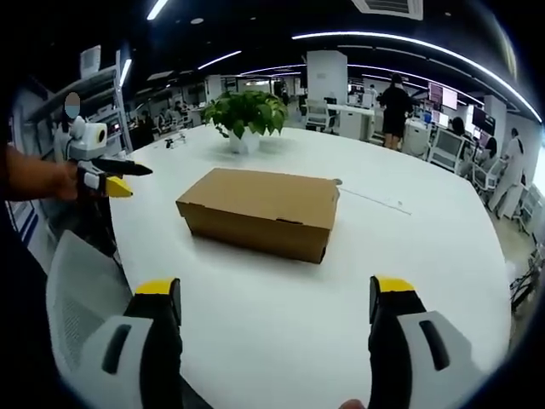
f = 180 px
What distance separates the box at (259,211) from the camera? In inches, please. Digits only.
11.3
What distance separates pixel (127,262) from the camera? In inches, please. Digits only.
11.5
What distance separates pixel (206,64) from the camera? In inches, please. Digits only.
182.4
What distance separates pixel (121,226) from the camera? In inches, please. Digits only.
15.7
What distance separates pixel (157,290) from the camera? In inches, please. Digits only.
3.1
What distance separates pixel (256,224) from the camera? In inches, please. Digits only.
11.3
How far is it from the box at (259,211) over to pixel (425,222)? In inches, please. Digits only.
17.1
